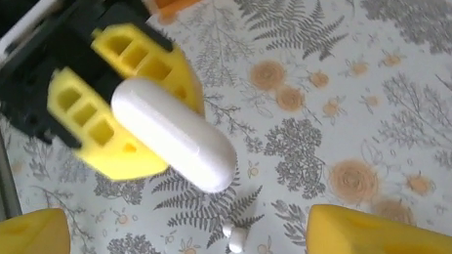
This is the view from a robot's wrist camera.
sideways offset of the tiny white earbud at (236, 238) from fingertips (centimetres; positive means right) ... +5
fingertips to the tiny white earbud at (236, 238) along approach axis (centimetres) ... 18
Aim at the tiny white earbud at (236, 238) image vertical direction ... down
